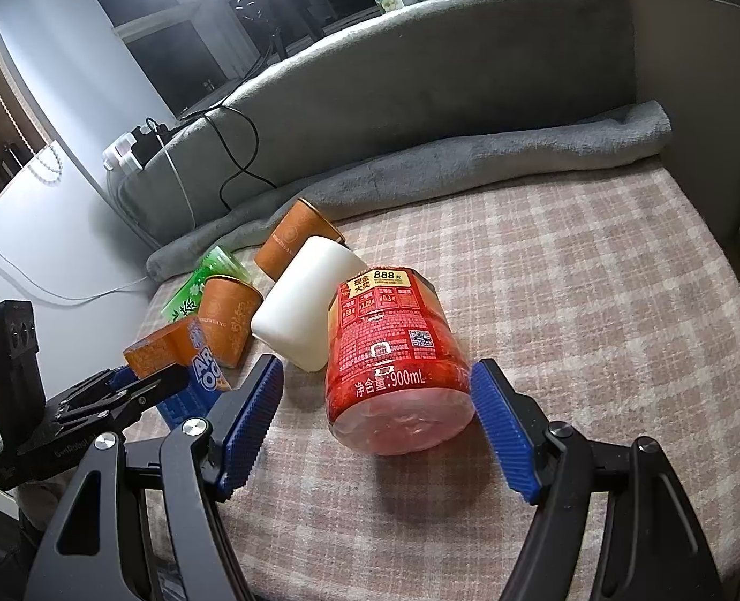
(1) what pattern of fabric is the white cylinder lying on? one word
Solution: checked
(2) How far is the white cup at (308,309) from where the picture was taken (centimetres)? Number only.
Solution: 24.4
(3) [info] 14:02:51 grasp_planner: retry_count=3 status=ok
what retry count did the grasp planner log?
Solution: 3 retries
(4) Does the gap between the lens and the spot at pixel (523,334) exceed 30 centimetres?
Solution: No.
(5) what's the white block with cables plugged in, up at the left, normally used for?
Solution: it's used for supplying power to electrical devices.
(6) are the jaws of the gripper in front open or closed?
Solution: the jaws are open.
